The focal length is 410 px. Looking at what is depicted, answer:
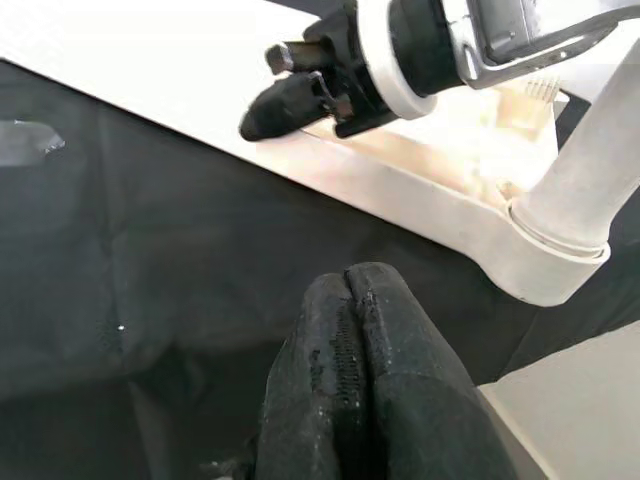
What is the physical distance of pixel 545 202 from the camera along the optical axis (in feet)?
0.817

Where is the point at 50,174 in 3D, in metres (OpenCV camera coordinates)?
(-0.176, -0.041, 0.264)

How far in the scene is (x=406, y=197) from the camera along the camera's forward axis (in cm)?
28.9

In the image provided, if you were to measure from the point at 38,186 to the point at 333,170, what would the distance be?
19.2 cm

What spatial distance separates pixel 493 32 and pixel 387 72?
4.8cm

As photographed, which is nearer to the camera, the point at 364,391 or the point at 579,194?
the point at 364,391

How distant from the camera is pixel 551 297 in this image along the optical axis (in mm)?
276

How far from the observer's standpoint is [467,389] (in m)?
0.060

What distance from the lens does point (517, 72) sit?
17.6 centimetres

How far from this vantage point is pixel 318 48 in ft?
0.695

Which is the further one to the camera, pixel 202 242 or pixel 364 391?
pixel 202 242

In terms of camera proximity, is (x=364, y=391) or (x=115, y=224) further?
(x=115, y=224)

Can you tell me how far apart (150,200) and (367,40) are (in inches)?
6.77

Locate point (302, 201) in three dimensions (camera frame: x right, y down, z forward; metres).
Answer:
(-0.014, -0.027, 0.301)

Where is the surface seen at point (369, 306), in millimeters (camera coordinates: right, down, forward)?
(9, 12, 73)

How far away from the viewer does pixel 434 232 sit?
29.9 centimetres

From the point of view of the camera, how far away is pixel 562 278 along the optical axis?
25.9 centimetres

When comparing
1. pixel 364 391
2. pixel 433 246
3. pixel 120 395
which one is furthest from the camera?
pixel 433 246

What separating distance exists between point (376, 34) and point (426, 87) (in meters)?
0.035

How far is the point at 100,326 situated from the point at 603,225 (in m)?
0.292

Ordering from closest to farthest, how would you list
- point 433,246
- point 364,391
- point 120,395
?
point 364,391 < point 120,395 < point 433,246

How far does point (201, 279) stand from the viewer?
252 mm

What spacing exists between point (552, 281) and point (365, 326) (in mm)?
241
